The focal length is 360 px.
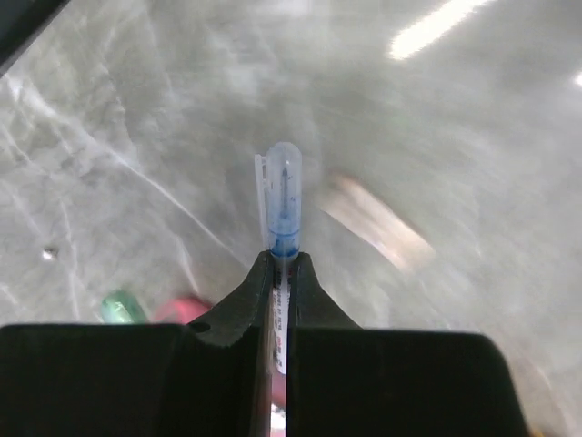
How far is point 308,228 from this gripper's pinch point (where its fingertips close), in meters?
0.038

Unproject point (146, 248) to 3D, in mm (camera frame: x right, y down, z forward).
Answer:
(-83, 17, 197)

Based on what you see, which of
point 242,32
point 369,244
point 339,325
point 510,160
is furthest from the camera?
point 369,244

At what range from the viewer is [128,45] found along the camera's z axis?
0.463 ft

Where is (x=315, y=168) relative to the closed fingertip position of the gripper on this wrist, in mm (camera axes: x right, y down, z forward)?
(13, -40, 16)

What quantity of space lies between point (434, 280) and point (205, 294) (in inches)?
5.23

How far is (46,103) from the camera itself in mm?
156

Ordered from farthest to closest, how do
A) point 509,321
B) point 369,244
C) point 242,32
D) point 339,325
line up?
point 509,321 → point 369,244 → point 242,32 → point 339,325

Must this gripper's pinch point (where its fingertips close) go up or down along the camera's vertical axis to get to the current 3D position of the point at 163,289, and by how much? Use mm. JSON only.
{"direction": "down", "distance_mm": 26}

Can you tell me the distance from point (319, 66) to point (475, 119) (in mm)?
69

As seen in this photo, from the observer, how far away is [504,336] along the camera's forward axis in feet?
0.720

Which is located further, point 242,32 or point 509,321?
point 509,321

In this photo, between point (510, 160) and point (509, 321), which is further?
point (509, 321)

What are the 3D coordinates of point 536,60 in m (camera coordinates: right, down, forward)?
(0.092, -0.060, 0.136)

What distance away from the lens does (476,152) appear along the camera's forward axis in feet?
0.515

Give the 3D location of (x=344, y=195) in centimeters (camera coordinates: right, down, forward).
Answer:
(2.2, -1.0, 17.2)

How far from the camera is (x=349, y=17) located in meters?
0.132

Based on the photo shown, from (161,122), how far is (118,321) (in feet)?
0.448

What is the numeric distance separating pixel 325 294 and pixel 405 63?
0.319ft

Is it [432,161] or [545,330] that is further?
[545,330]

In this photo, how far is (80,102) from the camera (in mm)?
155

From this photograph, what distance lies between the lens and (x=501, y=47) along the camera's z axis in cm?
13.4

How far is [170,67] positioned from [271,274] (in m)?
0.095

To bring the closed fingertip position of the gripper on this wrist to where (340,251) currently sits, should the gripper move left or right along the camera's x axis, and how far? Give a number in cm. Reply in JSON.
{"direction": "right", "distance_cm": 2.8}

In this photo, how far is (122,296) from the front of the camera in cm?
21.9

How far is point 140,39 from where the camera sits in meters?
0.140

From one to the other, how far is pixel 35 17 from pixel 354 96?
0.128 metres
